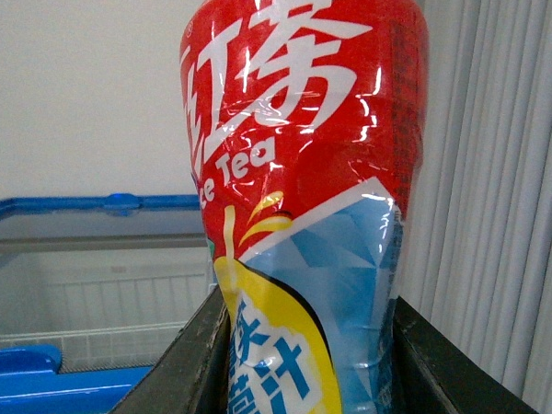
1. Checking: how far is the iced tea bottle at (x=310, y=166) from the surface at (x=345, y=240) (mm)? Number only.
15
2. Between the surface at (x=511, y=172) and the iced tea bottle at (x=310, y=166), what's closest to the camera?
iced tea bottle at (x=310, y=166)
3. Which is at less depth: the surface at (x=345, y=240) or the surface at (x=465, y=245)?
surface at (x=345, y=240)
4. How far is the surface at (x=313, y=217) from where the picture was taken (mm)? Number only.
66
